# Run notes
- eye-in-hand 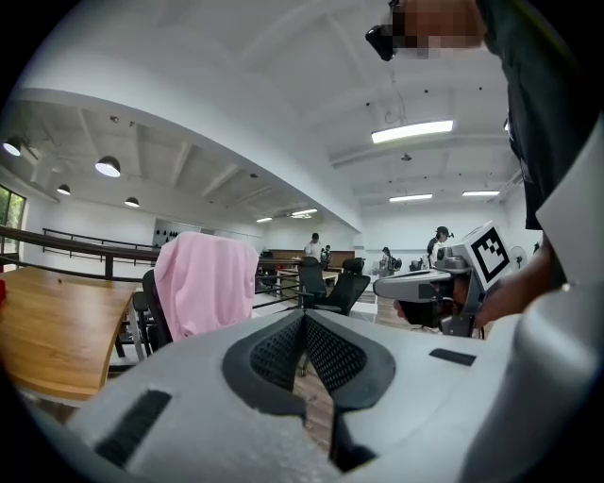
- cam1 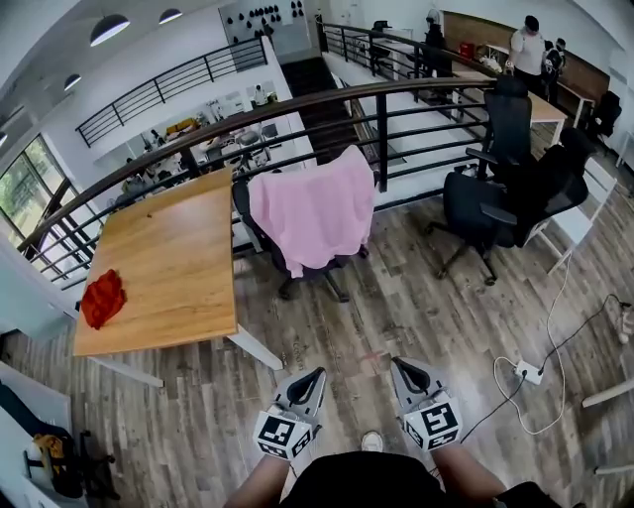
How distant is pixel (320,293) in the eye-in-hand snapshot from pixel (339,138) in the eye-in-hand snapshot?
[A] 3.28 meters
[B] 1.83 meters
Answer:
A
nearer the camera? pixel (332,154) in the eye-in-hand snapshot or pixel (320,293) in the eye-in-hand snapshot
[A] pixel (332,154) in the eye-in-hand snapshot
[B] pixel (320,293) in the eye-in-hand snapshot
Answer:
B
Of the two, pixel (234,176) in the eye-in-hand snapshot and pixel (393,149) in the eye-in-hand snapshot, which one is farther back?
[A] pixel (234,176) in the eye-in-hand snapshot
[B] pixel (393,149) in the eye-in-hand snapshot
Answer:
A
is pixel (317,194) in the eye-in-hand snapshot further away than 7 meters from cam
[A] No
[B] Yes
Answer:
A
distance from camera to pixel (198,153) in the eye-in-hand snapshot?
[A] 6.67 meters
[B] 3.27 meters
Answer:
B
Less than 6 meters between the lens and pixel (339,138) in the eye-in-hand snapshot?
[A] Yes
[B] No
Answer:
A
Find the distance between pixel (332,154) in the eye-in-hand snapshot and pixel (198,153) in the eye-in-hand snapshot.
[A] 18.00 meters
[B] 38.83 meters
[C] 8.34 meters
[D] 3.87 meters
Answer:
D
